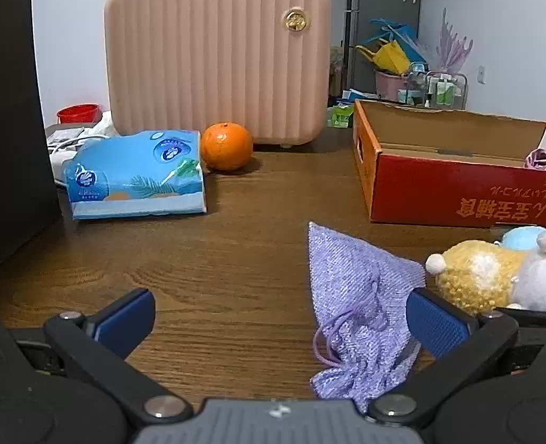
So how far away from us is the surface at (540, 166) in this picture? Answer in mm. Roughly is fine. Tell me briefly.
About 408mm.

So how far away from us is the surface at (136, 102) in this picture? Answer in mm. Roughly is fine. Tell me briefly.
About 493mm.

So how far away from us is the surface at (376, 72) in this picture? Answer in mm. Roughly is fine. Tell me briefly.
About 2649mm.

